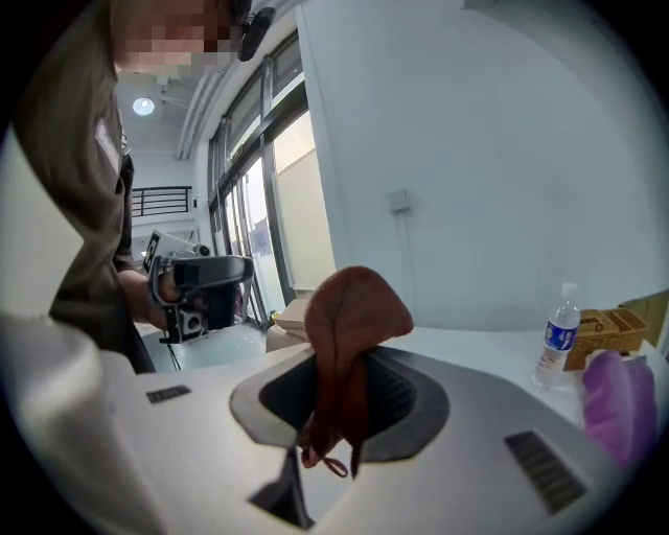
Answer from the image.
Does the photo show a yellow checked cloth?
No
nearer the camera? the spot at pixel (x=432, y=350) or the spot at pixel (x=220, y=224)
The spot at pixel (x=432, y=350).
